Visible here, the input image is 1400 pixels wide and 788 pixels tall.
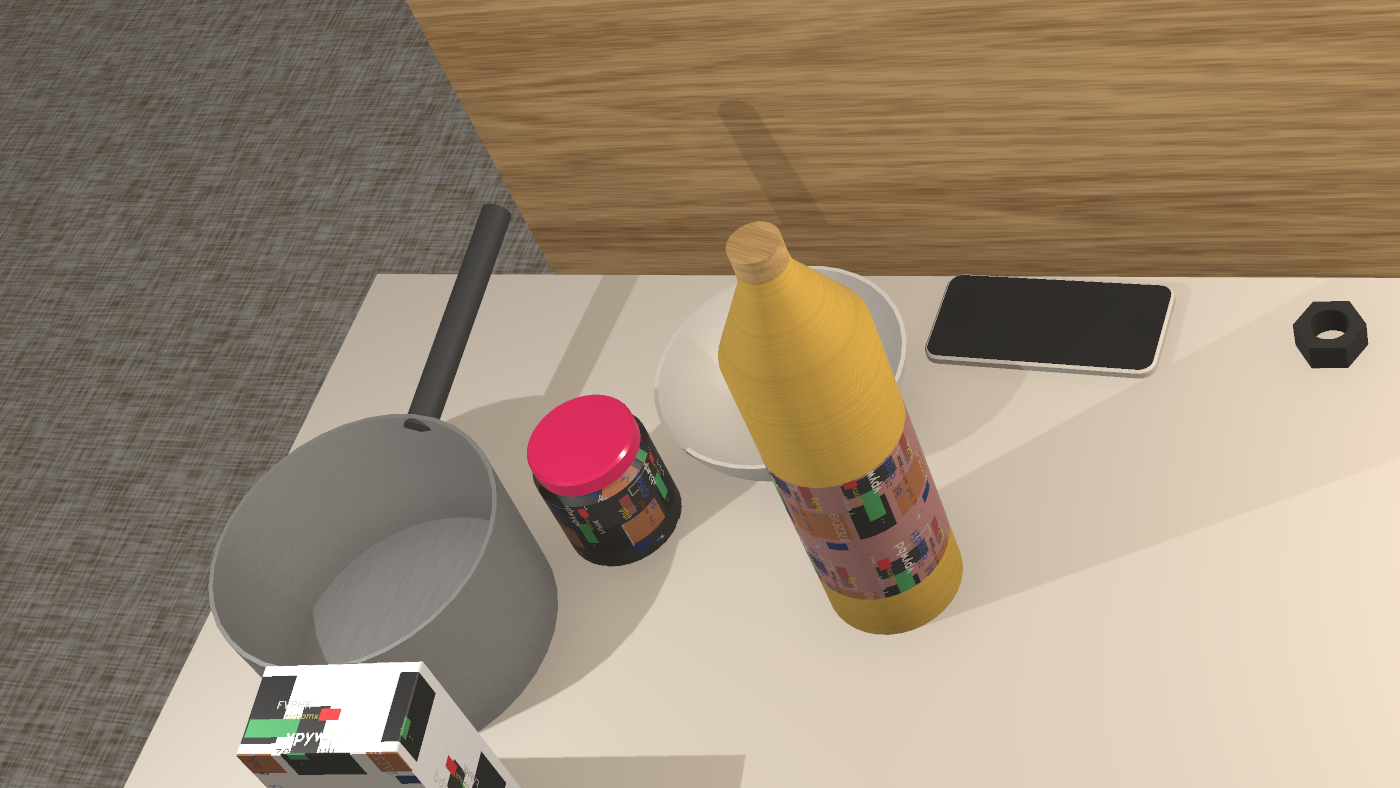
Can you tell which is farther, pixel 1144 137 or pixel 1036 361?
pixel 1144 137

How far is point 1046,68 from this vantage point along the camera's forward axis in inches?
59.11

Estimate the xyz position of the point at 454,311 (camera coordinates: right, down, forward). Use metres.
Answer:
(-0.167, -0.056, 1.339)

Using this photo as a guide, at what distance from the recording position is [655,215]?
5.824ft

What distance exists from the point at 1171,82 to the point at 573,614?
1.981 ft

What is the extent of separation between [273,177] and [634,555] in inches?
78.36

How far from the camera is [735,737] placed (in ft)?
3.961

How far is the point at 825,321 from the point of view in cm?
104.3

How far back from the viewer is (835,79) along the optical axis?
157.4 centimetres

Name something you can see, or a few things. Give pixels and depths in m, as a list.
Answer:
- jar (603, 480): 1.255 m
- pot (394, 541): 1.395 m

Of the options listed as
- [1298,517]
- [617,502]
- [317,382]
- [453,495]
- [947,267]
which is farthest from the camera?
[317,382]

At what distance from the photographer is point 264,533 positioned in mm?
1326

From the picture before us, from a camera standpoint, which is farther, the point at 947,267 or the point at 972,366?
the point at 947,267

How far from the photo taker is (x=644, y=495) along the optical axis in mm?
1280

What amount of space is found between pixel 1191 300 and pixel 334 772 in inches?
25.00

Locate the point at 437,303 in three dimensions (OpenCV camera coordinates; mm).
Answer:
(-206, -71, 1548)

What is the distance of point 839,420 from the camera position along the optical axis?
3.504ft

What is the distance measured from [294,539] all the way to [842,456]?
447 millimetres
